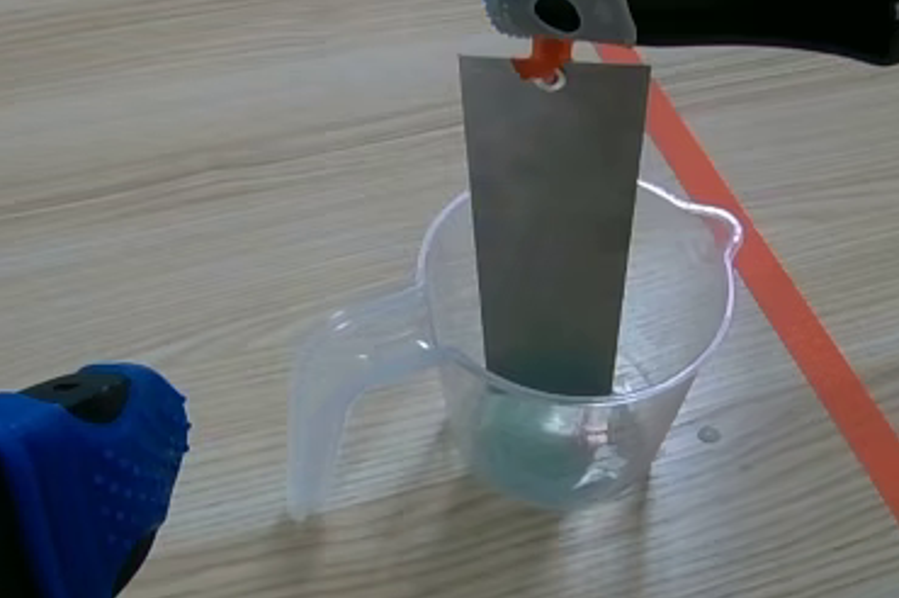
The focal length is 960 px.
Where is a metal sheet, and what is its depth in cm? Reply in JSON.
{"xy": [555, 156], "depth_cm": 22.3}
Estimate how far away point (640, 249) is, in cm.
31.7
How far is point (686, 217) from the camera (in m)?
0.29
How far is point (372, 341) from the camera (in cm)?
36.6
